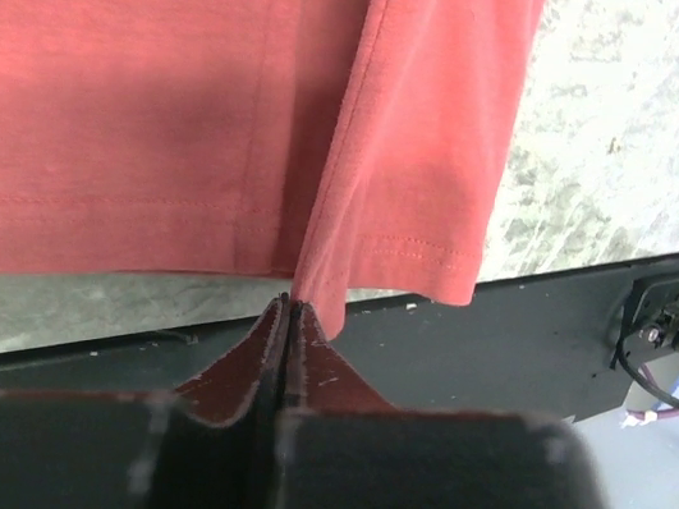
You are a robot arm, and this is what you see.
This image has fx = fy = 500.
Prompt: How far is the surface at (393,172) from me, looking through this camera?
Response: 188 mm

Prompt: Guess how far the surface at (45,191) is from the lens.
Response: 133 mm

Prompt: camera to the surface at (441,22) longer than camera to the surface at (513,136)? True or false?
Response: false

